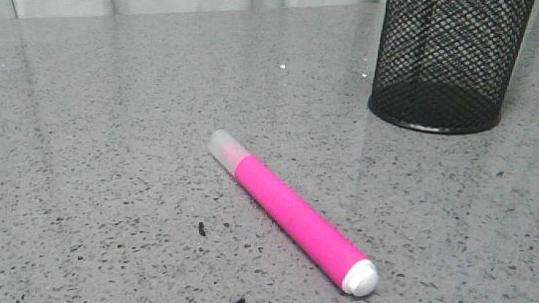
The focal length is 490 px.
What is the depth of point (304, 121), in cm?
31.9
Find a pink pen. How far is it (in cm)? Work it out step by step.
Position in the image: (293, 210)
Edges: (279, 226), (304, 200)
Span in the image = √((304 - 279)² + (226 - 200)²) = 36 px
True span ≈ 1.6 cm
Depth = focal length × true span / span in the image = 490 × 1.6 / 36 = 21.8 cm
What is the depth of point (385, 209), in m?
0.235
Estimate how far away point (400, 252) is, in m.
0.210
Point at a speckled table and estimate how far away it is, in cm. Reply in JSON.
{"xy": [53, 187], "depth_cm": 25.8}
